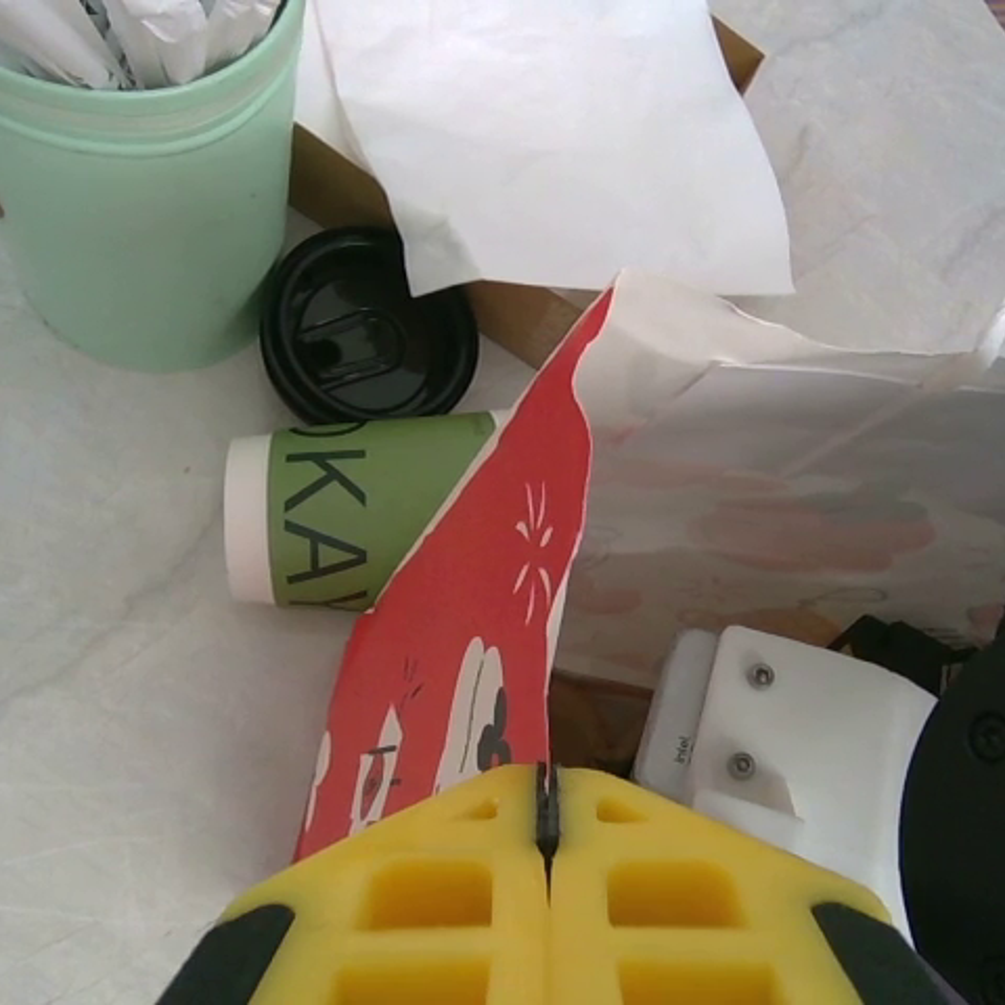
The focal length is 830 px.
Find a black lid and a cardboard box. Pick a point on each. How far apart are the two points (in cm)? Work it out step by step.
Black lid: at (359, 350), depth ≈ 35.0 cm
Cardboard box: at (336, 193), depth ≈ 35.3 cm
Offset in the image plane ≈ 6.9 cm
Depth offset = 35.3 - 35.0 = 0.3 cm
Total distance = √(offset in the image plane² + depth offset²) = √(6.9² + 0.3²) = 6.9 cm
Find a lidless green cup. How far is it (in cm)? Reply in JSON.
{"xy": [331, 503], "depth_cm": 27.7}
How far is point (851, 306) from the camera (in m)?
0.477
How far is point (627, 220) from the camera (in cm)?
37.0
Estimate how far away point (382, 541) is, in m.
0.280
